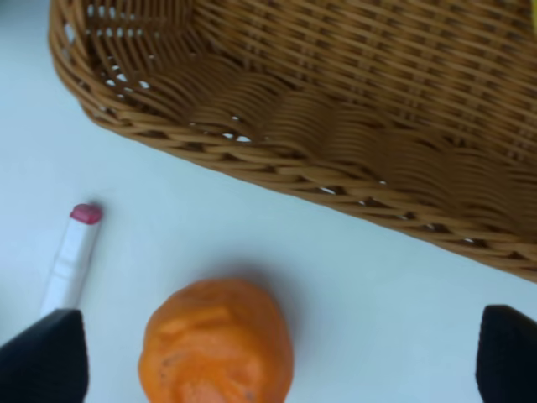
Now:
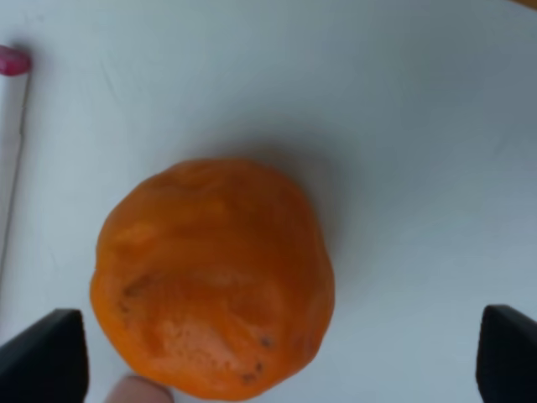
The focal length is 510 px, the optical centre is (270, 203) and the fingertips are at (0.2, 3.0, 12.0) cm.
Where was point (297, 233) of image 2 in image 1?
[270, 327]
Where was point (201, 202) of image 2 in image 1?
[212, 308]
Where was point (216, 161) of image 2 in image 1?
[220, 281]
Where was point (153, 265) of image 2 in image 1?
[181, 347]
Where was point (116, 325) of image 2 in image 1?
[155, 386]
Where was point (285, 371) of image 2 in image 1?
out of view
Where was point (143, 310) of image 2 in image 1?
[174, 376]
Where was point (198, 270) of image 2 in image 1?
[209, 350]
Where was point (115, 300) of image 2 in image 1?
[157, 369]
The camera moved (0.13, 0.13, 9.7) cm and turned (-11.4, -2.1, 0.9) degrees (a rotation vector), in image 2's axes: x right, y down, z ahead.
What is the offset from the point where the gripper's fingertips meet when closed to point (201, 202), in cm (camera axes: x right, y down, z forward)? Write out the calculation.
Match in image 1: (212, 308)
Lens distortion: small
Without the rotation = (212, 308) rotated by (11.4, 2.1, -0.9) degrees = (233, 206)
Disparity in x = 233 - 201 = 32 px
Pixels from centre = 233 - 270 = -37 px
Depth = (focal length · move right - pixels from centre · move ahead) / disparity = (510 · 0.13 - (-37) · 9.7) / 32 = (66.3 - (-358.9)) / 32 = 425.2 / 32 = 13.3 cm
Right of the camera = (x - centre x) · depth / focal length = (201 - 270) · 13.3 / 510 = -1.8 cm
Down from the camera = (y - centre y) · depth / focal length = (202 - 203) · 13.3 / 510 = 0.0 cm
Offset = (right, down, depth) - fingertips = (-1.8, 0.0, 13.3) - (0.2, 3.0, 12.0) = (-2.0, -3.0, 1.3) cm
Between the fingers? no
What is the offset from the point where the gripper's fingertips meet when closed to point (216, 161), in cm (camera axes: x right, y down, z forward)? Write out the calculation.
Match in image 1: (220, 281)
Lens distortion: small
Without the rotation = (220, 281) rotated by (11.4, 2.1, -0.9) degrees = (240, 179)
Disparity in x = 240 - 216 = 24 px
Pixels from centre = 240 - 270 = -30 px
Depth = (focal length · move right - pixels from centre · move ahead) / disparity = (510 · 0.13 - (-30) · 9.7) / 24 = (66.3 - (-291)) / 24 = 357.3 / 24 = 14.9 cm
Right of the camera = (x - centre x) · depth / focal length = (216 - 270) · 14.9 / 510 = -1.6 cm
Down from the camera = (y - centre y) · depth / focal length = (161 - 203) · 14.9 / 510 = -1.2 cm
Offset = (right, down, depth) - fingertips = (-1.6, -1.2, 14.9) - (0.2, 3.0, 12.0) = (-1.8, -4.2, 2.9) cm
Between the fingers? no
